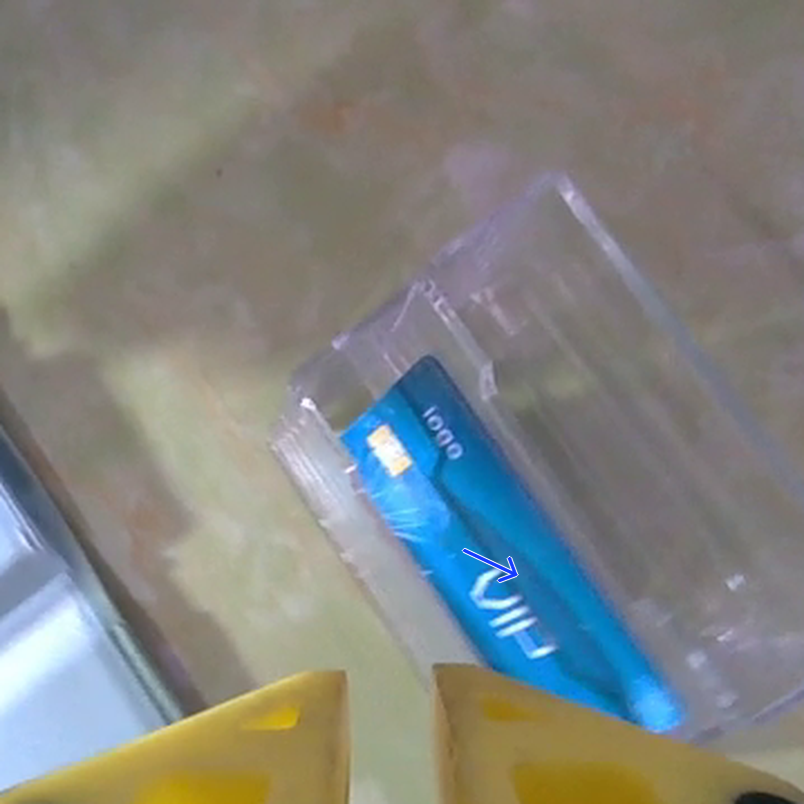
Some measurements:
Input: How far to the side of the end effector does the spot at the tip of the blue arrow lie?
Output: Right 27mm
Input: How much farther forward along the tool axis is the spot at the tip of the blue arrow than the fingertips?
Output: 74mm
